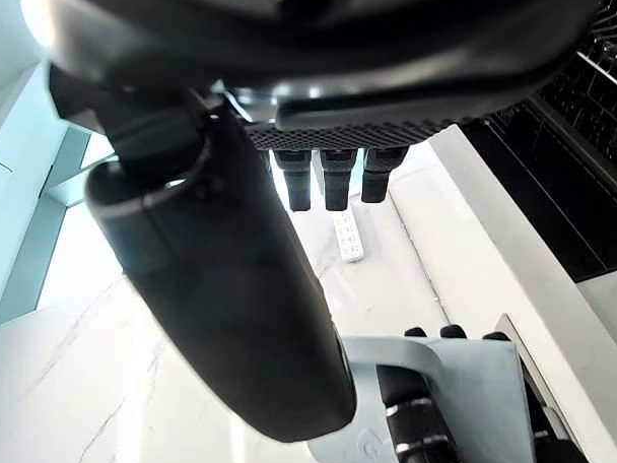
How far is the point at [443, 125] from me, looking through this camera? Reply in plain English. From the lens, the point at [443, 125] is about 6.3 centimetres away.
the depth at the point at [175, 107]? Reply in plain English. From the viewpoint of this photo, the point at [175, 107] is 5.2 centimetres away.
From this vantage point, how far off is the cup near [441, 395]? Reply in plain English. The cup near [441, 395] is at a depth of 15.9 centimetres.
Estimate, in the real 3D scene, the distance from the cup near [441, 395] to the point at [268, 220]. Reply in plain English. The point at [268, 220] lies at a distance from the cup near [441, 395] of about 15.3 centimetres.
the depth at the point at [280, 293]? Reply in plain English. The range from the camera to the point at [280, 293] is 6.5 centimetres.
